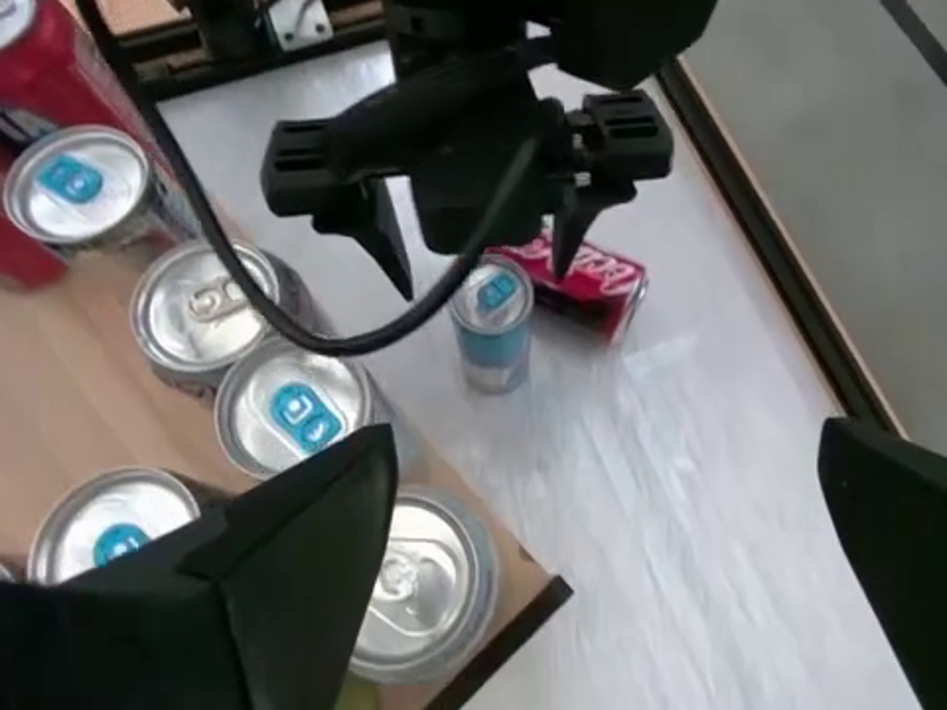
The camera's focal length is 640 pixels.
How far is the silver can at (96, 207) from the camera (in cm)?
23.1
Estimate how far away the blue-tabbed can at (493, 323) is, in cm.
38.6
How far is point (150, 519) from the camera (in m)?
0.199
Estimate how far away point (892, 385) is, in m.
1.430
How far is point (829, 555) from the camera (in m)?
0.472
